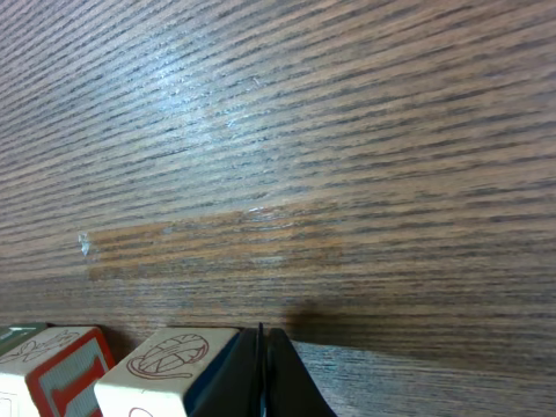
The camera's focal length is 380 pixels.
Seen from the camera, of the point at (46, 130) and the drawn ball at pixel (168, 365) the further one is the point at (46, 130).
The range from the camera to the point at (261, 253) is 97mm.
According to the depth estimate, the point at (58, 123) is 113mm from the camera.
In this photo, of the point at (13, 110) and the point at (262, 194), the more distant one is the point at (13, 110).
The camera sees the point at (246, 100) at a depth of 87mm.
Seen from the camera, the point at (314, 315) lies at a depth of 96mm.
